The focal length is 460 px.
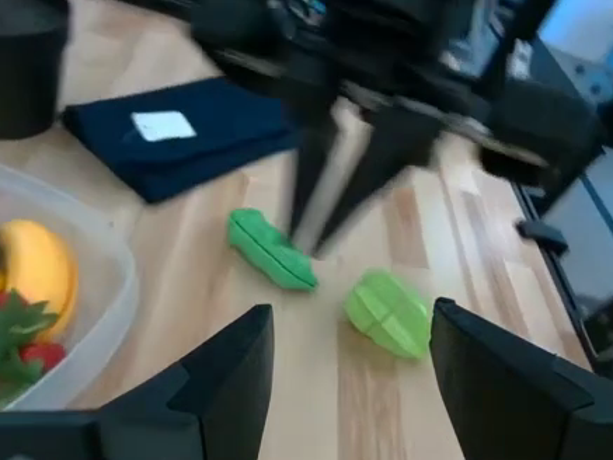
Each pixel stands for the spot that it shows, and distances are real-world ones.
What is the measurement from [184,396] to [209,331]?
0.837ft

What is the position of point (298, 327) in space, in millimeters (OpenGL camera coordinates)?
(-6, -72, -331)

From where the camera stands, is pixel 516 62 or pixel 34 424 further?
pixel 516 62

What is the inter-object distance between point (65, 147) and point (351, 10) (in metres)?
0.296

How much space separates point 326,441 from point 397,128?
19.4 centimetres

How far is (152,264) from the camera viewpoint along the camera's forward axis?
0.333 metres

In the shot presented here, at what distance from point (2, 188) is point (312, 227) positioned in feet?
0.694

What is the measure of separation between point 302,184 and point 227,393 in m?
0.158

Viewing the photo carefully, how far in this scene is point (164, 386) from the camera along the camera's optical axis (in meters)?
0.065

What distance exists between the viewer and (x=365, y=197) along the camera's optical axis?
0.693ft

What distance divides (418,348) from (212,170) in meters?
0.238

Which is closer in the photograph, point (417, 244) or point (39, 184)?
point (39, 184)

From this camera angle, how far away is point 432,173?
0.537m

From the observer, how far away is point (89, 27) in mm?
543

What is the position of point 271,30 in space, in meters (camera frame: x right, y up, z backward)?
(-0.017, 0.096, -0.221)

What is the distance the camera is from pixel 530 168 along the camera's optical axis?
223 millimetres

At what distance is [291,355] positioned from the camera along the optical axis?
31.3cm

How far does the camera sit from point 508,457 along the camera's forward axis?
0.070m

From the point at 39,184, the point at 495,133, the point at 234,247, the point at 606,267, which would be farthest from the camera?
the point at 606,267

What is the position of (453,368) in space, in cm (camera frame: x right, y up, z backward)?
(3.0, -2.8, -9.0)

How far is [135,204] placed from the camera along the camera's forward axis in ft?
1.211

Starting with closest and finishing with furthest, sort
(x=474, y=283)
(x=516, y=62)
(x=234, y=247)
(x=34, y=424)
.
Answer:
(x=34, y=424) < (x=234, y=247) < (x=474, y=283) < (x=516, y=62)

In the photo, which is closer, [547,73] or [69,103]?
[69,103]
